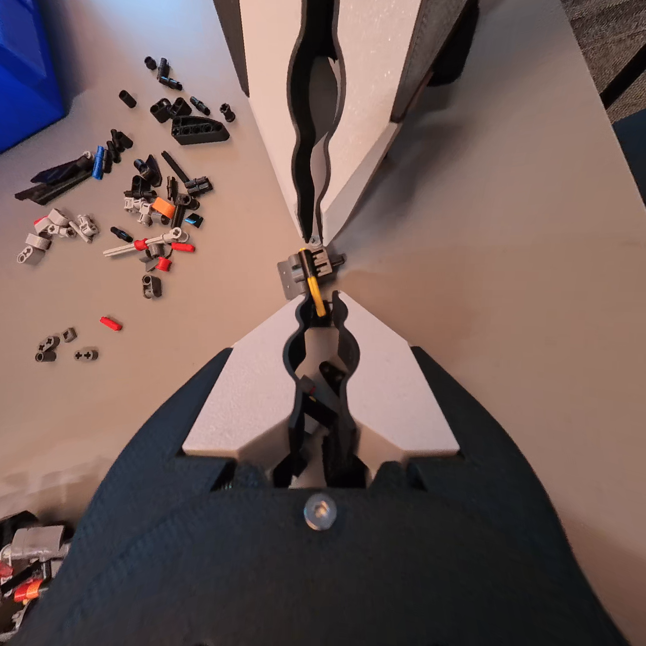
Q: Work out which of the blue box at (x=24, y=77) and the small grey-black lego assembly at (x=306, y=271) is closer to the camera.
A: small grey-black lego assembly
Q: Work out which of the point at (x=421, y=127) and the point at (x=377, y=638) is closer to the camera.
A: point at (x=377, y=638)
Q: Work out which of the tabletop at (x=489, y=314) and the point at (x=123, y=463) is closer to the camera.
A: point at (x=123, y=463)
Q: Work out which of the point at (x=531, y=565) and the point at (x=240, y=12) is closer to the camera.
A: point at (x=531, y=565)
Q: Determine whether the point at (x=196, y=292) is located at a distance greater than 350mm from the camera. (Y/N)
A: N
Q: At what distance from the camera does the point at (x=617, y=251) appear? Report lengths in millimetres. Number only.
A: 137
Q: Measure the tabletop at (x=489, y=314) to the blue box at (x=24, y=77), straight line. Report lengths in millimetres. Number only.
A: 336
